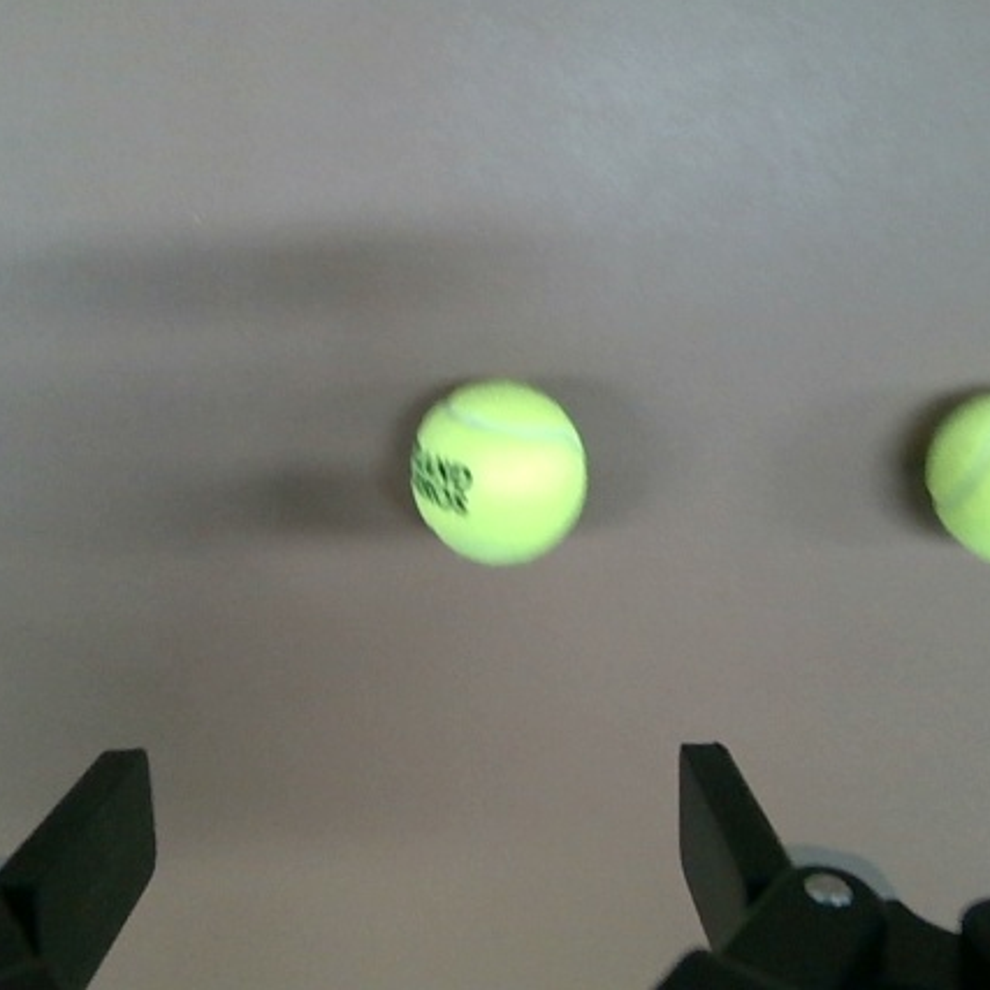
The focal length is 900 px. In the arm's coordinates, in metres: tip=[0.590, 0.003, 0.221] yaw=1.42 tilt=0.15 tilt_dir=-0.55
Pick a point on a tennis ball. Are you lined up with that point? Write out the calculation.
Tennis ball: at (499, 450)
Spot straight below the gripper: (467, 491)
Error right in the image ≈ 0.012 m
Error up in the image ≈ 0.014 m
Image right, in the arm's axes = (cos(yaw), sin(yaw)) = (cos(1.42), sin(1.42)) = (0.150, 0.989)
Image up, in the arm's axes = (-sin(yaw), cos(yaw)) = (-0.989, 0.150)
Move = error right × image right + error up × image up = 0.012 × (0.150, 0.989) + 0.014 × (-0.989, 0.150) = (-0.012, 0.014) m
Target = tip + move = (0.590, 0.003) + (-0.012, 0.014) = (0.578, 0.017) m
Distance to move = √((-0.012)² + 0.014²) = 0.018 m
Lined up (within 0.02 m)? 0.018 < 0.02, so yes
